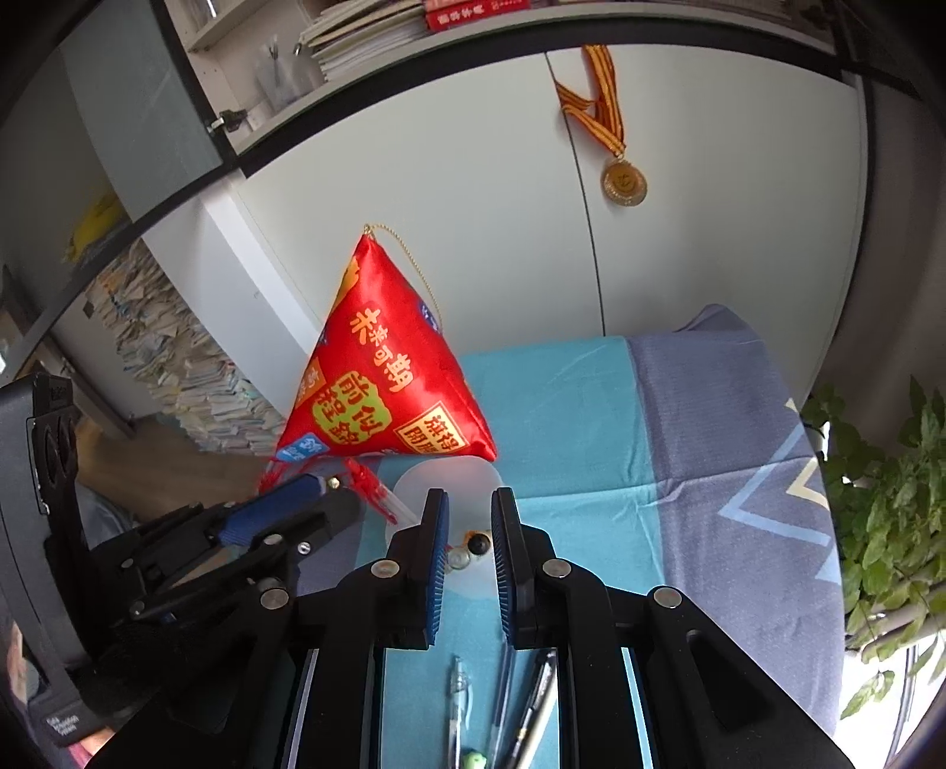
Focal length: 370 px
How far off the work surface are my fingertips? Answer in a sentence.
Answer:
The fingertips are 14.6 cm off the work surface.
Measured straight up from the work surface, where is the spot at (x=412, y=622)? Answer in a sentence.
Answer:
Measured up from the work surface, the spot at (x=412, y=622) is at 18.7 cm.
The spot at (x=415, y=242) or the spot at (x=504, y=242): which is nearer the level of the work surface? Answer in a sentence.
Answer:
Of the spot at (x=415, y=242) and the spot at (x=504, y=242), the spot at (x=504, y=242) is lower.
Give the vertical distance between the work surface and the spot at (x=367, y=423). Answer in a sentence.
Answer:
The spot at (x=367, y=423) is 7.8 cm above the work surface.
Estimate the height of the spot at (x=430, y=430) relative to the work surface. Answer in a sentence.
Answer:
Relative to the work surface, the height of the spot at (x=430, y=430) is 5.2 cm.
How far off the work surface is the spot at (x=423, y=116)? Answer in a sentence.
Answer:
Measured up from the work surface, the spot at (x=423, y=116) is at 25.7 cm.
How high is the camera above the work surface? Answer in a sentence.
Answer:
The camera is 26.1 cm above the work surface.
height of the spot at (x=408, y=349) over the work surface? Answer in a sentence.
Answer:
The spot at (x=408, y=349) is 10.9 cm above the work surface.
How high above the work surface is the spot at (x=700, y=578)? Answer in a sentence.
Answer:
Measured up from the work surface, the spot at (x=700, y=578) is at 0.0 cm.
